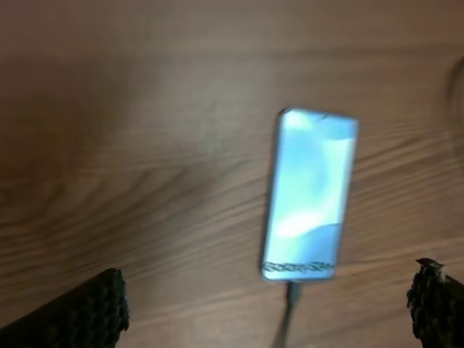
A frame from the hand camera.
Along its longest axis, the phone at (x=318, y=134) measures 15.9 centimeters.
